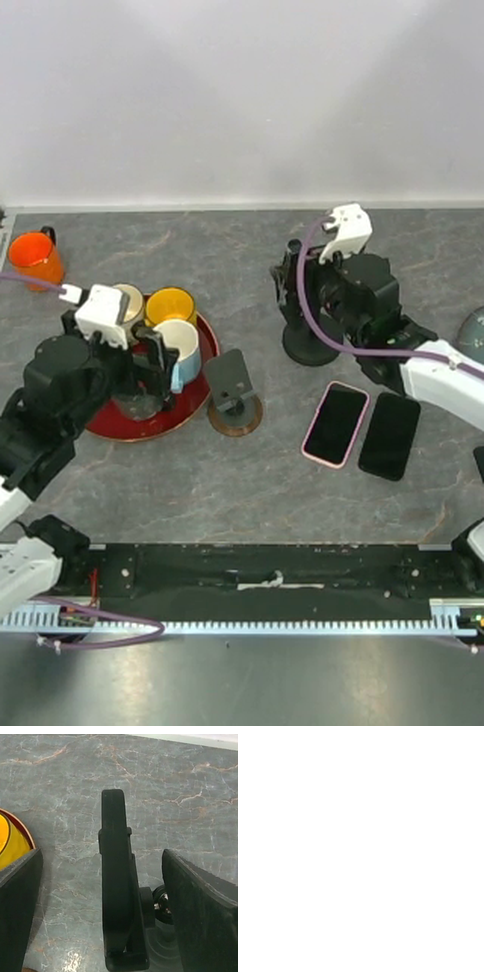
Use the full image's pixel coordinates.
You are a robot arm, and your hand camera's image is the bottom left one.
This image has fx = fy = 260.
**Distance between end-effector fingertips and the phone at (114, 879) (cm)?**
4.0

